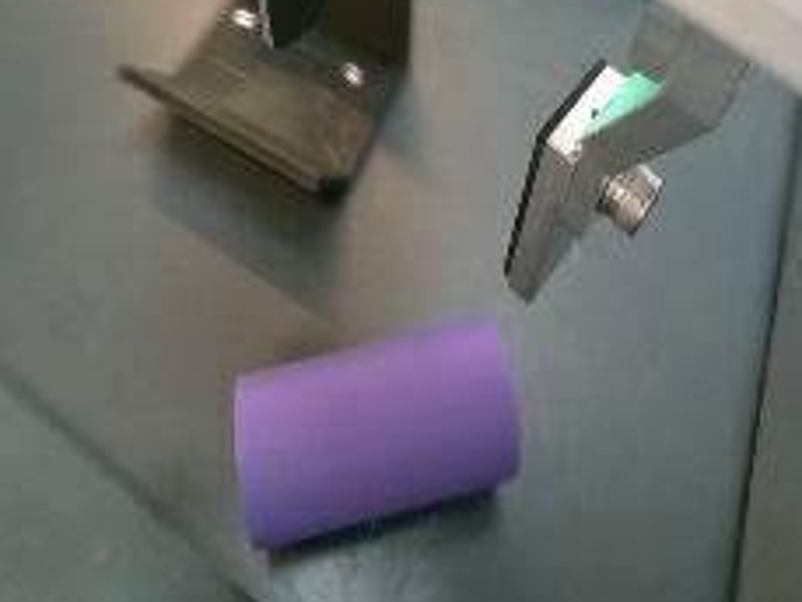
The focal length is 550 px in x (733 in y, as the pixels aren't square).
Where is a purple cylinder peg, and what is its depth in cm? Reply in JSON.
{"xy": [348, 439], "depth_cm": 19.0}
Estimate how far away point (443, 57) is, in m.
0.331
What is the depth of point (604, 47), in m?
0.333
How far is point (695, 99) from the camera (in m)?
0.087
